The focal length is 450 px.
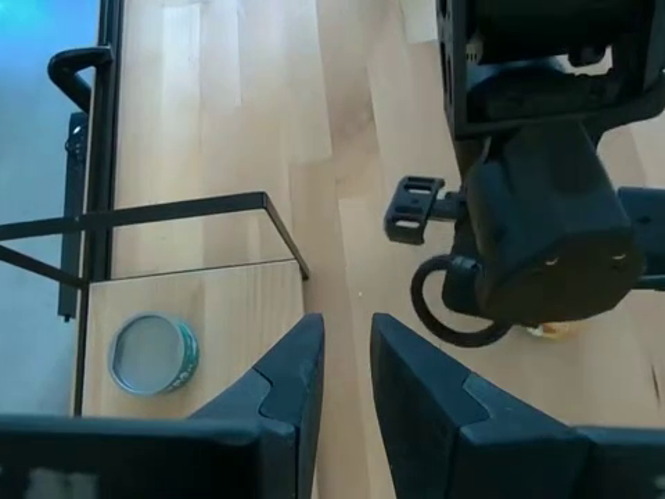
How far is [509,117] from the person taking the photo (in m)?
0.187

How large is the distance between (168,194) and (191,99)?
0.120m

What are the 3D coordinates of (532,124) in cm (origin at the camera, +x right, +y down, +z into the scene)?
(8.1, -5.1, 18.7)

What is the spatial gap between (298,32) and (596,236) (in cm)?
45.6

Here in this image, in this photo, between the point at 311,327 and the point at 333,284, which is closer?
the point at 311,327

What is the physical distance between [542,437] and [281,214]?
0.421 metres

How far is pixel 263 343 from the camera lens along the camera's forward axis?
1.219ft

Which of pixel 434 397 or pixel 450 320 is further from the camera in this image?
pixel 450 320

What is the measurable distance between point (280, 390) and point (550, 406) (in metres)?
0.382

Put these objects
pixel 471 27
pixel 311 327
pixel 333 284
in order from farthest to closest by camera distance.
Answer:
pixel 333 284 > pixel 471 27 > pixel 311 327

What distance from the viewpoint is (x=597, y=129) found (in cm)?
19.3

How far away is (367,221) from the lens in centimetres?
44.2

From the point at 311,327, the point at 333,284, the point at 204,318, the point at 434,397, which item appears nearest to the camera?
the point at 434,397

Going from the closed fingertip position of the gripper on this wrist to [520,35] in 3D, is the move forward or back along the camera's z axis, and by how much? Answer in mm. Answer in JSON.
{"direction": "forward", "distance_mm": 69}

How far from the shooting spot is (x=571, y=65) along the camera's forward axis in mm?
197

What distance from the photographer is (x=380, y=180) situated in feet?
1.489

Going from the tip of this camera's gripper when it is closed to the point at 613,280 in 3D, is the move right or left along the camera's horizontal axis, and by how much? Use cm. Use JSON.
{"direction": "right", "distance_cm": 10.4}

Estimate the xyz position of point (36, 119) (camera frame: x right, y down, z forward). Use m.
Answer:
(-1.116, -0.489, 1.611)

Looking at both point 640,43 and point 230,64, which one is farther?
point 230,64

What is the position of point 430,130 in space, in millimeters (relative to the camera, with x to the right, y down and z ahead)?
(98, -121, 465)

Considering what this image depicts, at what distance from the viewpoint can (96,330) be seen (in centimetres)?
38.6

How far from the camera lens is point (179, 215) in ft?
0.870

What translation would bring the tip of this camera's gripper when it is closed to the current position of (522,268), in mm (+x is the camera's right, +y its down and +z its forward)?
(67, -13, 60)

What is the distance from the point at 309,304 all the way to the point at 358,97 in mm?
229

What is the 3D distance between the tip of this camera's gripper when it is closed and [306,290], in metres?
0.319

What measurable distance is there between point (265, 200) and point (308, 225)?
0.183 metres

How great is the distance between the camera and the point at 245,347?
37.2 centimetres
